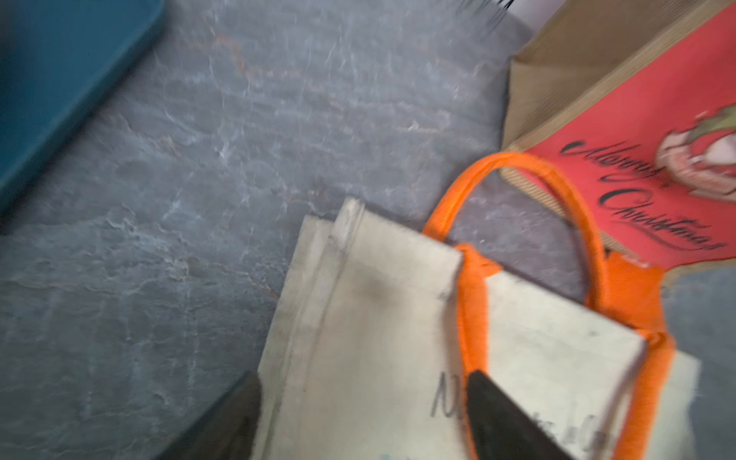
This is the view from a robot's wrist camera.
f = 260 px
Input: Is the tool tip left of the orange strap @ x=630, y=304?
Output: Yes
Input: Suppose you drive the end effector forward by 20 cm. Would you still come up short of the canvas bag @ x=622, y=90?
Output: No
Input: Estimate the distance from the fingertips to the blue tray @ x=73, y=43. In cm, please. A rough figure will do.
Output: It measures 21 cm.
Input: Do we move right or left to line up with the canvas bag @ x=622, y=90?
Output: Right.
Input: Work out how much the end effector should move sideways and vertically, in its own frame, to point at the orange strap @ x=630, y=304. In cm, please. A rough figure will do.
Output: The gripper should go 24 cm right and 7 cm down.
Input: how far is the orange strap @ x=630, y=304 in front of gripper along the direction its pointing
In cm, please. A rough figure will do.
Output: 12 cm forward.
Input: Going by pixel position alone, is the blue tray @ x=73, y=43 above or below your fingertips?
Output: The blue tray @ x=73, y=43 appears above the fingertips in the image.
